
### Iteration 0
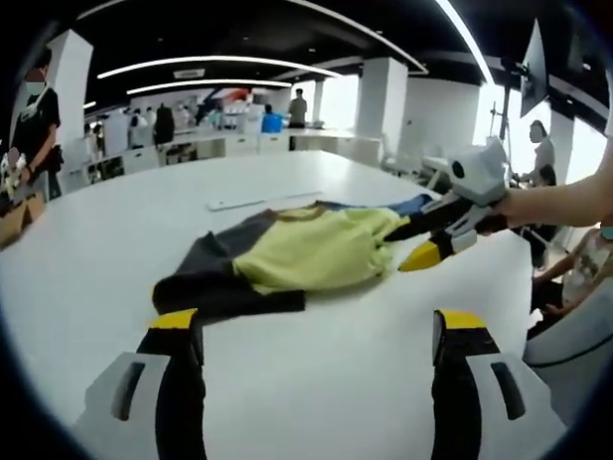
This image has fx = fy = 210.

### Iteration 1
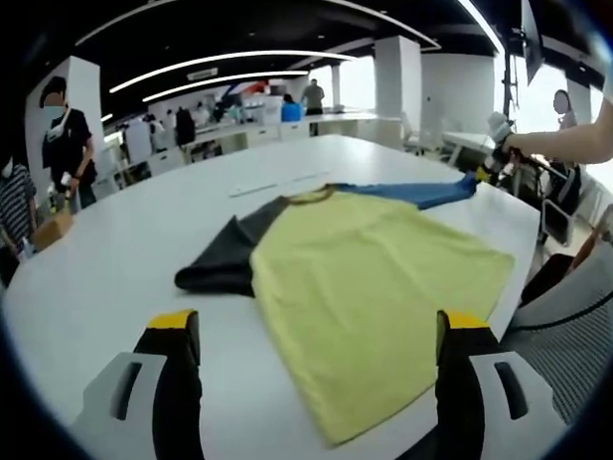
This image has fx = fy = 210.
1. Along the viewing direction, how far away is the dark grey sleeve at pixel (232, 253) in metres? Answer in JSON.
{"result_m": 0.29}
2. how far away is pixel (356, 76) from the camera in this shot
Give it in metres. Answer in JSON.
{"result_m": 4.43}
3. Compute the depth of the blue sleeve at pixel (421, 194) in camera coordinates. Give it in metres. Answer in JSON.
{"result_m": 0.42}
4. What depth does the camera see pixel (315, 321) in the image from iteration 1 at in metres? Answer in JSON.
{"result_m": 0.21}
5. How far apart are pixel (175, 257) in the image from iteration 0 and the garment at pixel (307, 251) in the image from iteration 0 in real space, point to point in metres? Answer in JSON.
{"result_m": 0.20}
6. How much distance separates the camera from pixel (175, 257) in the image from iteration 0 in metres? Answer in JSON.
{"result_m": 0.27}
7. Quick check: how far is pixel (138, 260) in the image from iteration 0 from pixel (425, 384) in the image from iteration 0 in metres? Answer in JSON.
{"result_m": 0.41}
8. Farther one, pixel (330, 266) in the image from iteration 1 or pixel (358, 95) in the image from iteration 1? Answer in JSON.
{"result": "pixel (358, 95) in the image from iteration 1"}
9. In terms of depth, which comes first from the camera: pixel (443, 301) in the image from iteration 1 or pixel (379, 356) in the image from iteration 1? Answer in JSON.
{"result": "pixel (379, 356) in the image from iteration 1"}
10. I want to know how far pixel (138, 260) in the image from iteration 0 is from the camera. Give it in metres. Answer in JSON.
{"result_m": 0.25}
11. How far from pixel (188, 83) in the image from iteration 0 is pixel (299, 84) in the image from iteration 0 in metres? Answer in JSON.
{"result_m": 3.54}
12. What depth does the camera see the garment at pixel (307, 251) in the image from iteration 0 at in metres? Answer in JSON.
{"result_m": 0.27}
